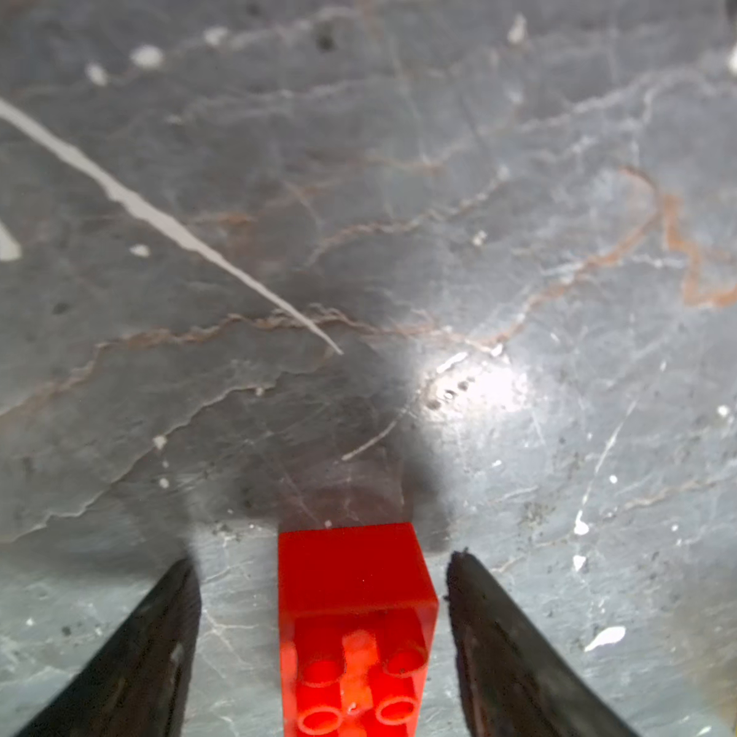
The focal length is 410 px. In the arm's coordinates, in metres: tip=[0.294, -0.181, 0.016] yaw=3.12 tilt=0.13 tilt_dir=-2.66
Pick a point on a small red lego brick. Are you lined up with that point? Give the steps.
Small red lego brick: at (359, 605)
Spot straight below the gripper: (323, 585)
Offset right in the image ≈ 0.006 m
Offset up in the image ≈ 0.010 m, after correcting for the viewing angle (in raw pixels, the point is below the landing spot)
Image right, in the arm's axes = (cos(yaw), sin(yaw)) = (cos(3.12), sin(3.12)) = (-1.000, 0.022)
Image up, in the arm's axes = (-sin(yaw), cos(yaw)) = (-0.022, -1.000)
Move = offset right × image right + offset up × image up = 0.006 × (-1.000, 0.022) + 0.010 × (-0.022, -1.000) = (-0.006, -0.010) m
Target = tip + move = (0.294, -0.181) + (-0.006, -0.010) = (0.288, -0.191) m
Distance to move = √((-0.006)² + (-0.010)²) = 0.012 m
Lined up (within 0.02 m)? 0.012 < 0.02, so yes
